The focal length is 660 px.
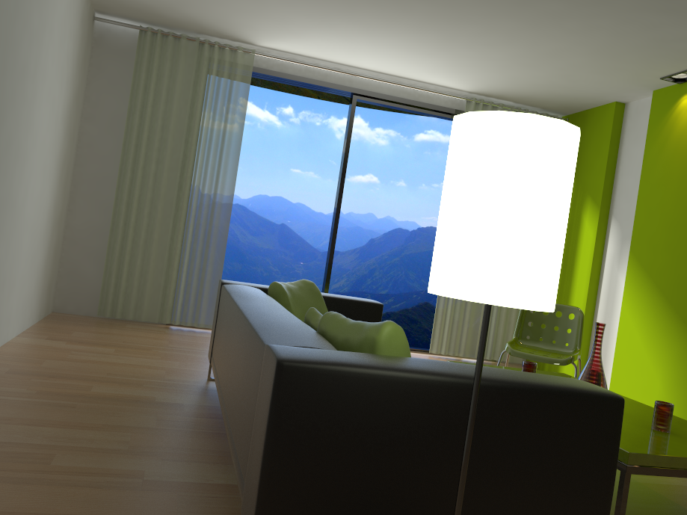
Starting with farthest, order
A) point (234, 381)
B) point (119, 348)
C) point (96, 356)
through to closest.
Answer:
point (119, 348), point (96, 356), point (234, 381)

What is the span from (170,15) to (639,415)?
462 cm

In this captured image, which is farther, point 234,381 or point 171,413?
point 171,413

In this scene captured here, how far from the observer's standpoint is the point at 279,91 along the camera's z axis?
1239cm

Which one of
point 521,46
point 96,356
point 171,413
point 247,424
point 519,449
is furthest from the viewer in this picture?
point 521,46

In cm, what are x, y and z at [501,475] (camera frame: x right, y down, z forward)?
(42, 58, 178)

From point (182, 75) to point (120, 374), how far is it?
303 cm

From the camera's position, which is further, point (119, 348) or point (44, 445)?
point (119, 348)

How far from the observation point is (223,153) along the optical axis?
5983mm

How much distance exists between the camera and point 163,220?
5910mm

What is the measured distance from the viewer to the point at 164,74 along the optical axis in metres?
5.84

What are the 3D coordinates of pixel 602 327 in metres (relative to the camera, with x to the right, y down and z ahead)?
(1.26, 0.34, 3.21)

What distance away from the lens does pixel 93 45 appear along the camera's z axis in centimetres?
582

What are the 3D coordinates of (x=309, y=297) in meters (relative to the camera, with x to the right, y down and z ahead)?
(-0.20, 0.23, 3.84)

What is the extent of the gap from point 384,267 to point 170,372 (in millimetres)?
8801

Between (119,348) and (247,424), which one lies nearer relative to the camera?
(247,424)

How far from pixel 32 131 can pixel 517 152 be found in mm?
3684

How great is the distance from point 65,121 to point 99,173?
801 millimetres

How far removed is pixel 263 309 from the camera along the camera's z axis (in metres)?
2.73

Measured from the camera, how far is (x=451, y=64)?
5705mm

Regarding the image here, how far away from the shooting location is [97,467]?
2425mm

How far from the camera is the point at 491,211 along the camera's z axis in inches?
53.2

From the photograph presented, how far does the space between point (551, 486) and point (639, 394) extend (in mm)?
3901
